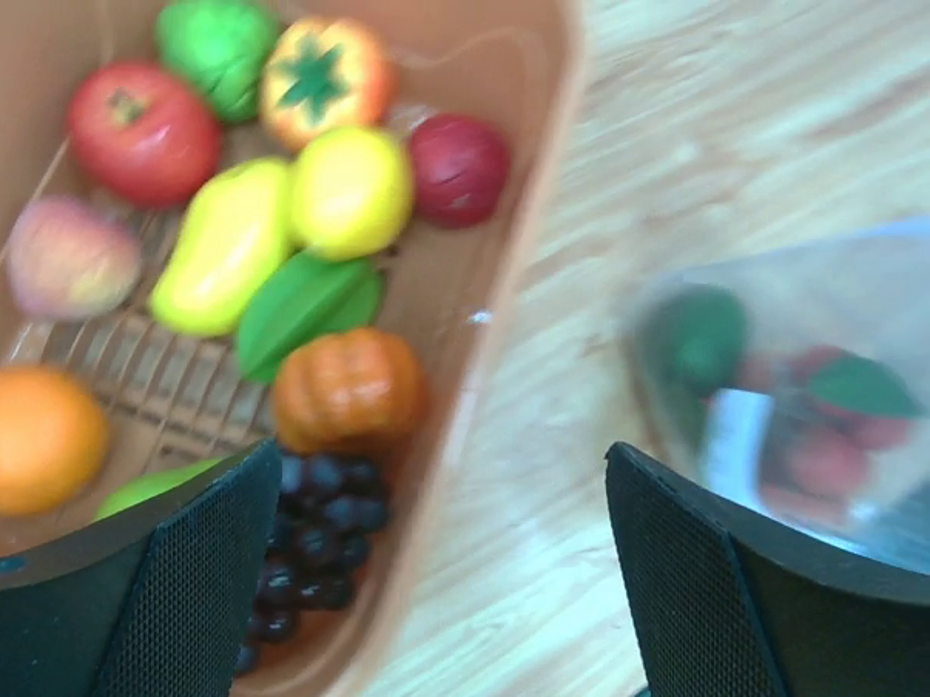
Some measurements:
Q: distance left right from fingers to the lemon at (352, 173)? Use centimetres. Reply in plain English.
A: To be in line with the lemon at (352, 173), the fingertips should slide 4.7 cm left.
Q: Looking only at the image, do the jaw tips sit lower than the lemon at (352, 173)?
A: Yes.
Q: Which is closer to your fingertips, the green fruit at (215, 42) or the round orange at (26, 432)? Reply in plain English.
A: Among the green fruit at (215, 42) and the round orange at (26, 432), the end effector's fingertips are closer to the round orange.
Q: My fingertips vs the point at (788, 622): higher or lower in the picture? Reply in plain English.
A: In the picture, the fingertips appear higher than the point at (788, 622).
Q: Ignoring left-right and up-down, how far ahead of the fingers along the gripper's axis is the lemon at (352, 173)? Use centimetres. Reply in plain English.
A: Depth-wise, along the approach, the lemon at (352, 173) lies in front of the fingers by 19.1 cm.
